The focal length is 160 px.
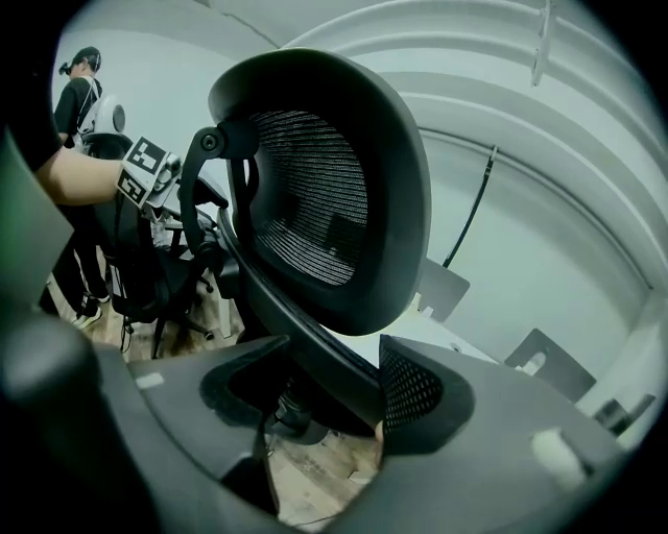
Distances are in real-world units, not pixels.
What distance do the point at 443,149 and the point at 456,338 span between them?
1.06 m

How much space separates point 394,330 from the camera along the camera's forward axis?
51.7cm

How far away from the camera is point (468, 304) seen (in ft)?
2.53

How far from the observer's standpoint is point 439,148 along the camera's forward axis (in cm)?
73.9

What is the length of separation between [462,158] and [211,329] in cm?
200.3

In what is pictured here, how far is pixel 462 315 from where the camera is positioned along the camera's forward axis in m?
0.79

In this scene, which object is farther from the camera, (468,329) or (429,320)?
(468,329)

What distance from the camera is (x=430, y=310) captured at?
647mm

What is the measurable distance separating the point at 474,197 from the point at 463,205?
0.08 m

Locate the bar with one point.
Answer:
[303,345]

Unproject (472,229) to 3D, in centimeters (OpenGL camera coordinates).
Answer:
(77.7, 19.1, -72.1)

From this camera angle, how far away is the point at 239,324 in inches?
41.39

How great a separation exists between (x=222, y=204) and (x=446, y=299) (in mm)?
830

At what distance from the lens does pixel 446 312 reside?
606mm

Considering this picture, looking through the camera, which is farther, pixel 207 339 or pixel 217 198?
pixel 207 339

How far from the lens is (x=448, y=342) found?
1.746ft

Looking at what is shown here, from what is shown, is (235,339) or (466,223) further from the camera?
(235,339)

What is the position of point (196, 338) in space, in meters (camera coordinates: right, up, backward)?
(-0.938, -0.508, -0.803)
